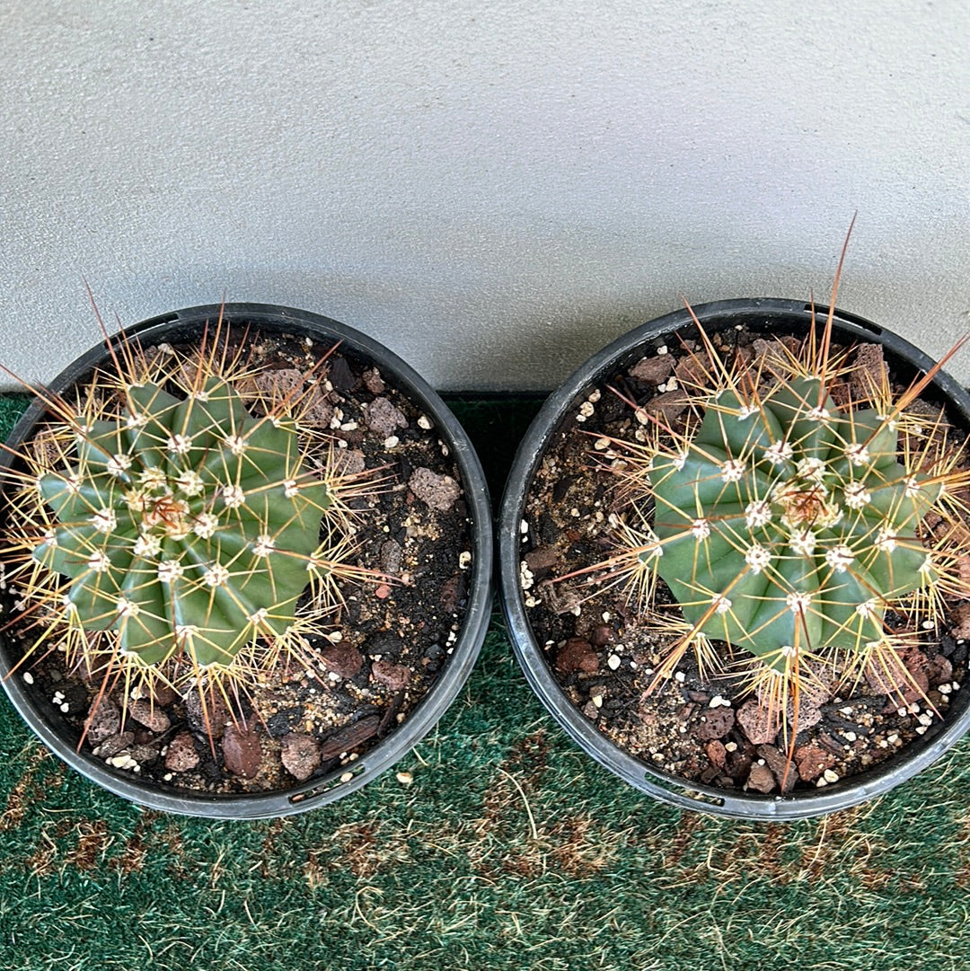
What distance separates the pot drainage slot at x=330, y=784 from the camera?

503 millimetres

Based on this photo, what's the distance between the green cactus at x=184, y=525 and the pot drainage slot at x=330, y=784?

127 millimetres

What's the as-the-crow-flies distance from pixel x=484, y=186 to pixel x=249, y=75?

89 millimetres

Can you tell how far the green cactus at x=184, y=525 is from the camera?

425 millimetres

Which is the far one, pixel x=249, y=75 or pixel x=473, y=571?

pixel x=473, y=571

